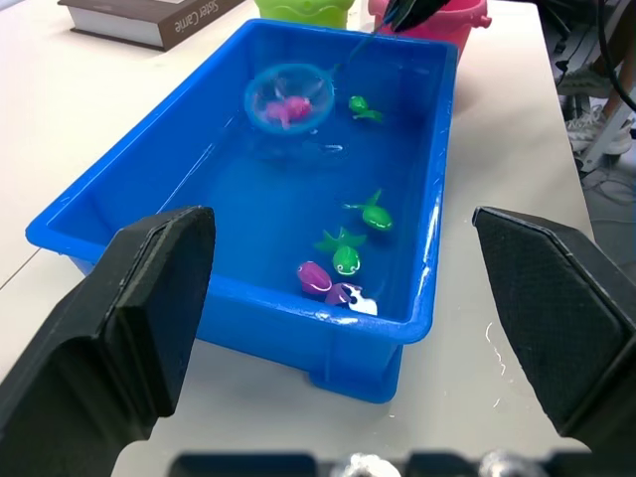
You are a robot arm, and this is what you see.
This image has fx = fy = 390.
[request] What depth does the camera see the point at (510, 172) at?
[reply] 33.0 cm
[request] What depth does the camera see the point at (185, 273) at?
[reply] 7.4 cm
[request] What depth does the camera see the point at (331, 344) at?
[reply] 17.4 cm
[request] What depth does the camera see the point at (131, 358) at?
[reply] 6.0 cm
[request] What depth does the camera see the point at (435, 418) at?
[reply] 19.7 cm
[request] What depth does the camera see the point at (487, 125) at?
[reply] 37.6 cm
